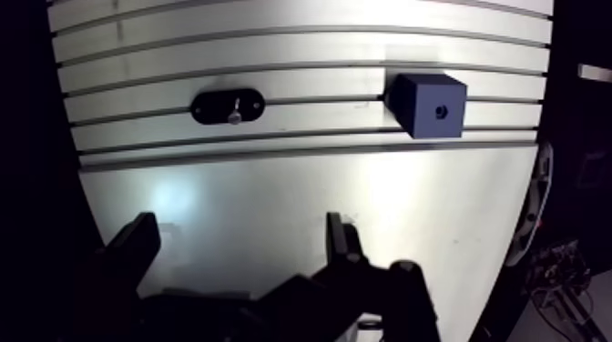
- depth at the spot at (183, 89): 0.458 m.
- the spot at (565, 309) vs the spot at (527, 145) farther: The spot at (565, 309).
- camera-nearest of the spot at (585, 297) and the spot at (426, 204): The spot at (426, 204).
